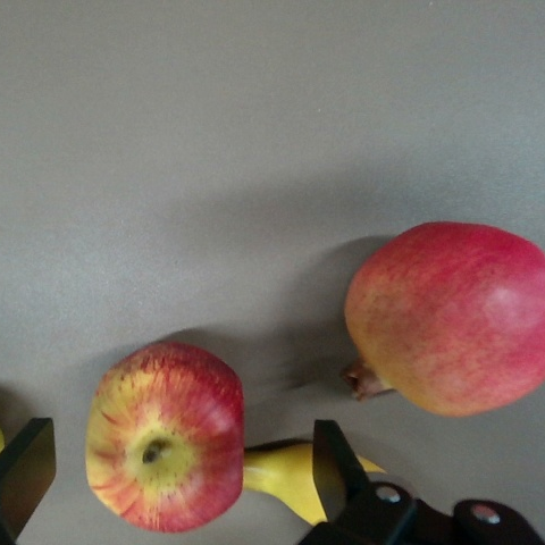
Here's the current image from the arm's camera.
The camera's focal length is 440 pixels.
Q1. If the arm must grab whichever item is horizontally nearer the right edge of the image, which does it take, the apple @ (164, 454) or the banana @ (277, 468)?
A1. the banana

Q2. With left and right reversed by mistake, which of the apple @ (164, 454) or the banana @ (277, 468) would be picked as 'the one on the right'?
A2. the apple

